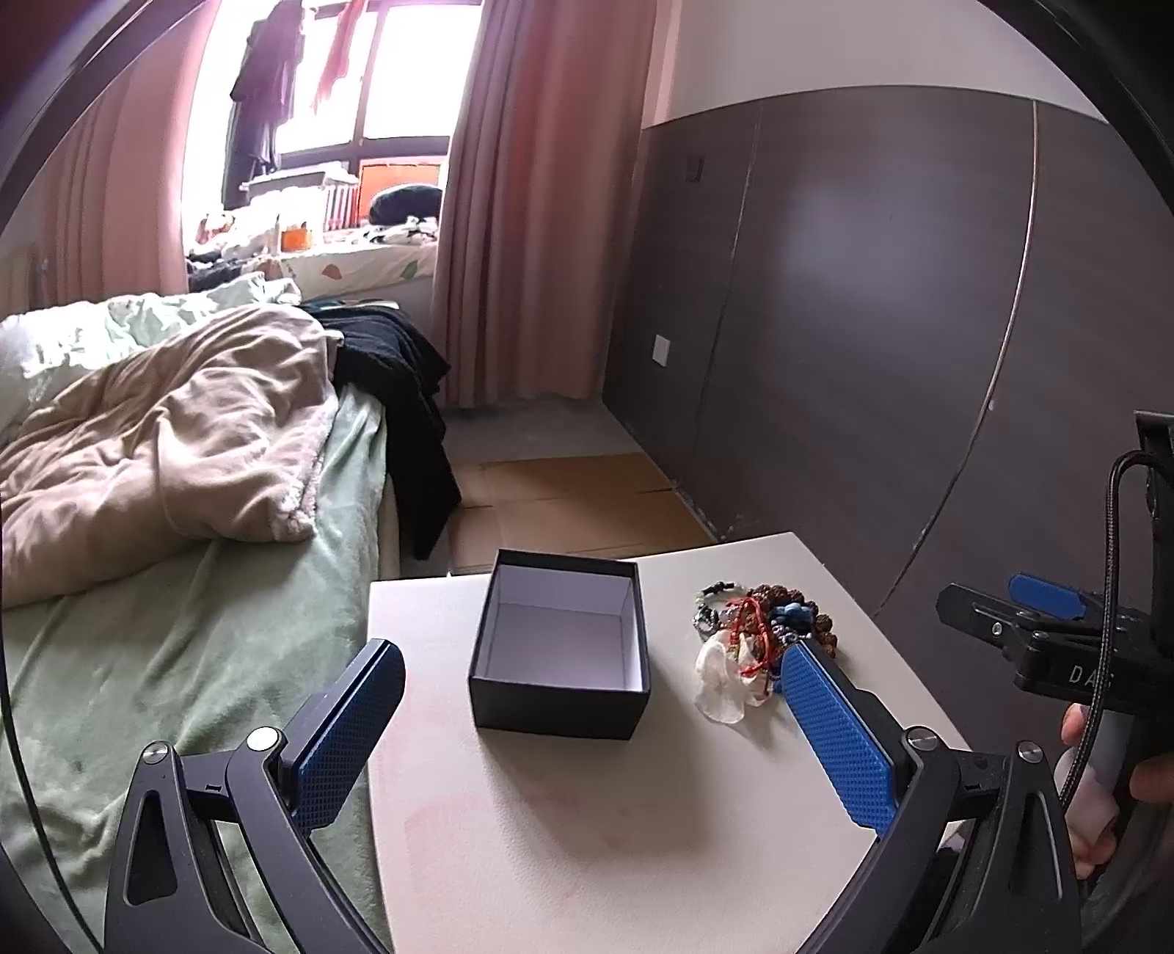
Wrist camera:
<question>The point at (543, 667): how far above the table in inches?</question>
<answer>0.0 inches</answer>
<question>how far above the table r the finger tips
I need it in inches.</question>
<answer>6.8 inches</answer>
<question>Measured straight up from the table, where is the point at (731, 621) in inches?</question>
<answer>0.6 inches</answer>
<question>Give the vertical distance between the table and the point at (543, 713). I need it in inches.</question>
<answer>1.1 inches</answer>
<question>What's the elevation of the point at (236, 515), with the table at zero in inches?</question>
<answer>1.7 inches</answer>
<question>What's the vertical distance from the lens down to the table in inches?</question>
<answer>10.9 inches</answer>
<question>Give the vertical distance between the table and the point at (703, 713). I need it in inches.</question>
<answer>0.0 inches</answer>
